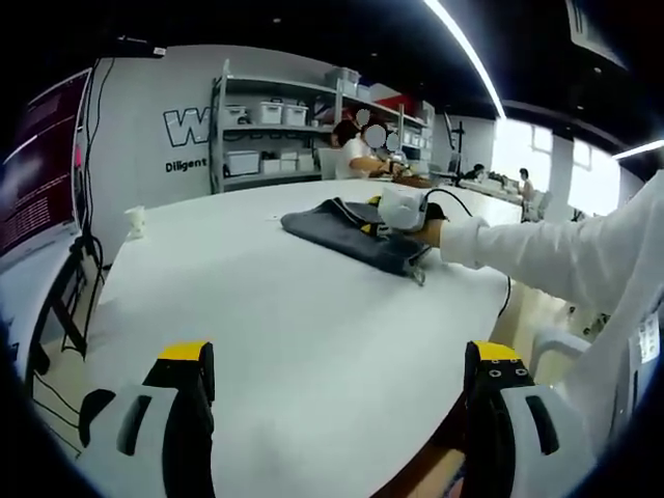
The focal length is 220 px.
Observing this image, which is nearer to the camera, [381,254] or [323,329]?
[323,329]

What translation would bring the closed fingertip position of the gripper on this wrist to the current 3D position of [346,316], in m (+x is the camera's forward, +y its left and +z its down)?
(0.138, -0.014, 0.034)

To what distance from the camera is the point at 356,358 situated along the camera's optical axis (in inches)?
7.96

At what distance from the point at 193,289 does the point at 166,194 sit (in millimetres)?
2544

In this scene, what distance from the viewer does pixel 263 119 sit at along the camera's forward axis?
190.5cm

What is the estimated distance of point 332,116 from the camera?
3.07 m

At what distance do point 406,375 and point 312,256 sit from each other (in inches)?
10.88

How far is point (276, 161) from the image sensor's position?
251.2 centimetres

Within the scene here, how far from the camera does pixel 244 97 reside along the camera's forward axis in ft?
6.98

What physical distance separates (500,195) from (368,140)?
2211mm

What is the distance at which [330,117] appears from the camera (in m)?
3.08

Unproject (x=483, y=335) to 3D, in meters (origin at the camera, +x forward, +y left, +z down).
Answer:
(0.219, -0.189, 0.112)

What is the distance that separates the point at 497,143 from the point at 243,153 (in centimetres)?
587.4

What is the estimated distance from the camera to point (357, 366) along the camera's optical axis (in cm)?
19.2

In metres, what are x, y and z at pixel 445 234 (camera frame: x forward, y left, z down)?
(0.358, -0.195, -0.024)

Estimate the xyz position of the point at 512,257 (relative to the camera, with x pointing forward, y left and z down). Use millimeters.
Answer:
(271, -284, 15)

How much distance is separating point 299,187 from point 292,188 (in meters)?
0.04

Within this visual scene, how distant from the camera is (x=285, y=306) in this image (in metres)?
0.27

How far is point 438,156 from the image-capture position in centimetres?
529.8

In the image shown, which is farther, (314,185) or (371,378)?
(314,185)

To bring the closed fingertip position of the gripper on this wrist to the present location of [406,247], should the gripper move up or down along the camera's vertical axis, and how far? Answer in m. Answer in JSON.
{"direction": "up", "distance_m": 0.053}

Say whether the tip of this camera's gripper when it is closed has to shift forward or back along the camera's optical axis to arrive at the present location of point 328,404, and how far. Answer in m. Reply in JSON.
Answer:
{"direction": "forward", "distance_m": 0.029}

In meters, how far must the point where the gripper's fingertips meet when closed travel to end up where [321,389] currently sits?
0.09

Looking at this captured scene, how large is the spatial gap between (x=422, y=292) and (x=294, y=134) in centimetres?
319.0

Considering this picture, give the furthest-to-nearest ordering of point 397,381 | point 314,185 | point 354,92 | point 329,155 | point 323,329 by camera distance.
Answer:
1. point 354,92
2. point 329,155
3. point 314,185
4. point 323,329
5. point 397,381

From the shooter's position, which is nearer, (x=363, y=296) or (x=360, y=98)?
(x=363, y=296)

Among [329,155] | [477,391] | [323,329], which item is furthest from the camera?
[329,155]
